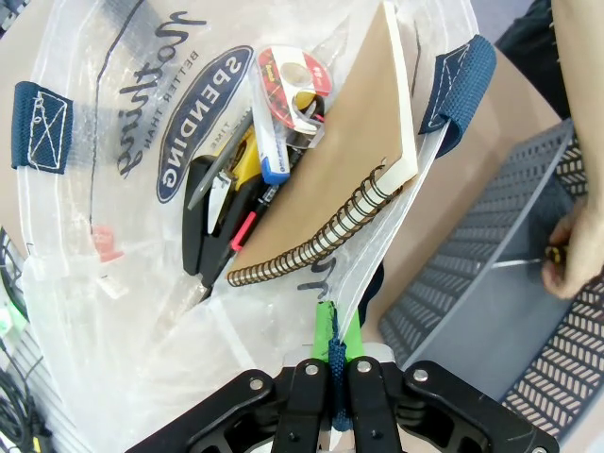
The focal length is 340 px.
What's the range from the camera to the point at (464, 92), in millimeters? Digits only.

104

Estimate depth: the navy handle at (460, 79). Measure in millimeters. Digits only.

106

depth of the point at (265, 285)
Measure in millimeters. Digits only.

227

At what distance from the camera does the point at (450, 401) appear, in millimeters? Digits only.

79

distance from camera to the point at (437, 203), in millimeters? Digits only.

352

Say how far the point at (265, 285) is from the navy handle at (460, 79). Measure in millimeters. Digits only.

172

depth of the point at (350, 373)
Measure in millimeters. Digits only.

98

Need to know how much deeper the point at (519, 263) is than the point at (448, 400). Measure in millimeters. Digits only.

278

